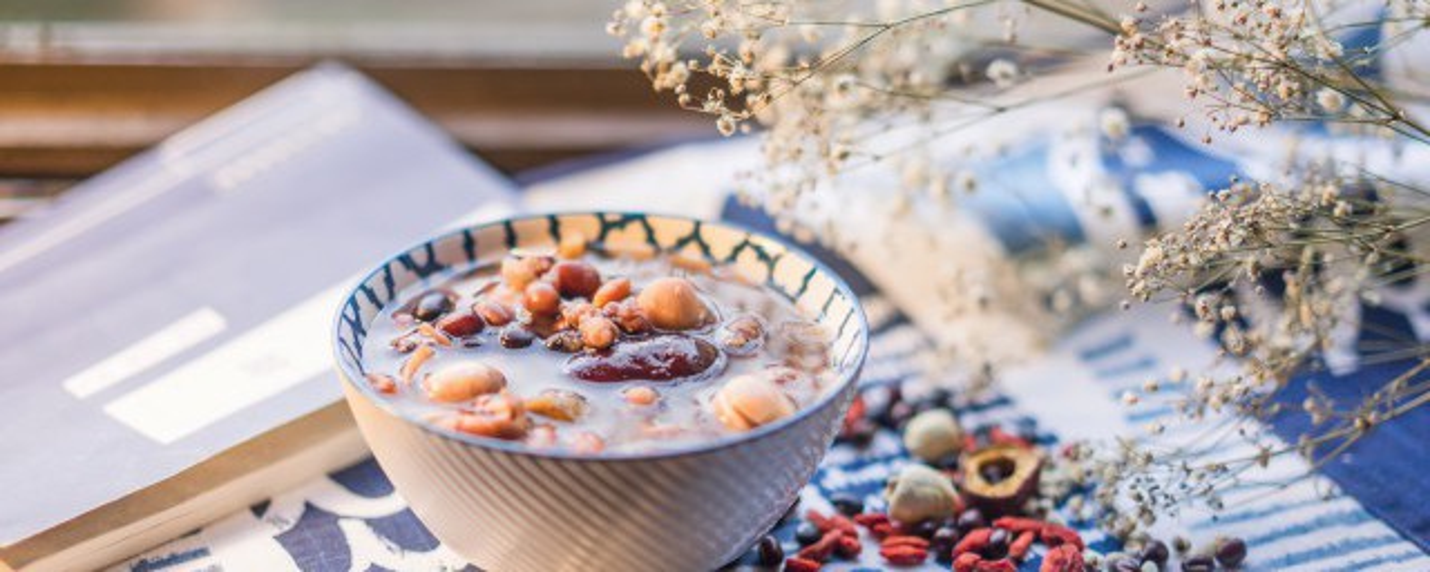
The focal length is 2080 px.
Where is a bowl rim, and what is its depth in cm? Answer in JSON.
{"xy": [608, 456], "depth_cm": 42.0}
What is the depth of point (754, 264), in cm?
51.5
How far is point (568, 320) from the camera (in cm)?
47.8
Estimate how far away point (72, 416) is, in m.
0.515
